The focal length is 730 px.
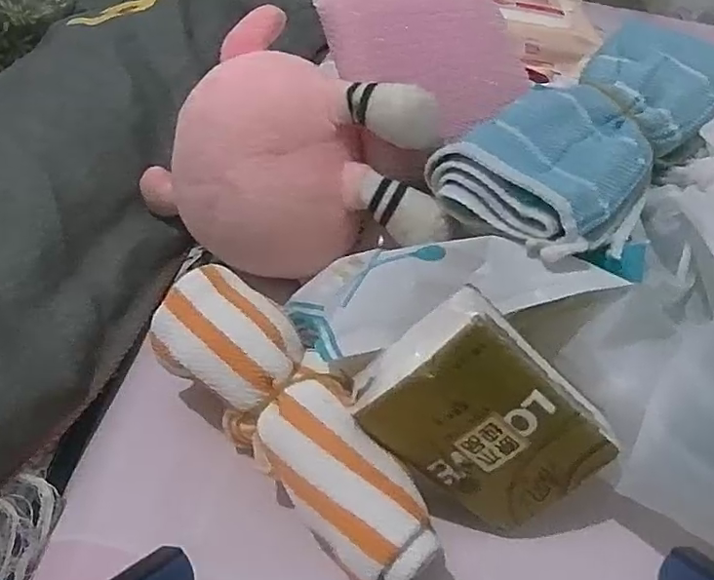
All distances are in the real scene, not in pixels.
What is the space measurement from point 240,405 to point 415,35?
18.1 centimetres

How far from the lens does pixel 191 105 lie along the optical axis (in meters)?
0.300

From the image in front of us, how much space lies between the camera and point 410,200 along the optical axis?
0.291 metres

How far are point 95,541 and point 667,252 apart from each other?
0.777 feet

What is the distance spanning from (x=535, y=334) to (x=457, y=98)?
0.112 m

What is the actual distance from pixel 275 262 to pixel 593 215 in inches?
5.13

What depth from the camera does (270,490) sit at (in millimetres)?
259

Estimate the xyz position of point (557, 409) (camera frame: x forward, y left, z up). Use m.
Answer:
(0.218, -0.062, -0.037)

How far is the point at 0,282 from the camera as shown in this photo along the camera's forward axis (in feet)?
0.906

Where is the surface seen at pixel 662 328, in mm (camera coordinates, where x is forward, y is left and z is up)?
(246, -109, -12)

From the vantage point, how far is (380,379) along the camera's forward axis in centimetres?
22.5

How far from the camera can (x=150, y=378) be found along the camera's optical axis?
298mm

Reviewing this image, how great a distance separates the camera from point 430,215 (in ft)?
0.945

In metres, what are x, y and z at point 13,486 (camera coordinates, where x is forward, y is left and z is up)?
(0.238, 0.127, -0.068)

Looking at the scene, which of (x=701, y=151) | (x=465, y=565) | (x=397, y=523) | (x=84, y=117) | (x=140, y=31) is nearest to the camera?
(x=397, y=523)

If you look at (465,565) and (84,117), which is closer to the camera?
(465,565)

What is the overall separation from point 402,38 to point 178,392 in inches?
7.09

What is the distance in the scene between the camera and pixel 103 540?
0.794ft

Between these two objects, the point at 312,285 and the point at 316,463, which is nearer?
the point at 316,463

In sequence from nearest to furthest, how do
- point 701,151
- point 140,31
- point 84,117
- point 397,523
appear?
point 397,523
point 701,151
point 84,117
point 140,31

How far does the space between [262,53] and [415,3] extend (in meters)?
0.075

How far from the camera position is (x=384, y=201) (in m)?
0.291
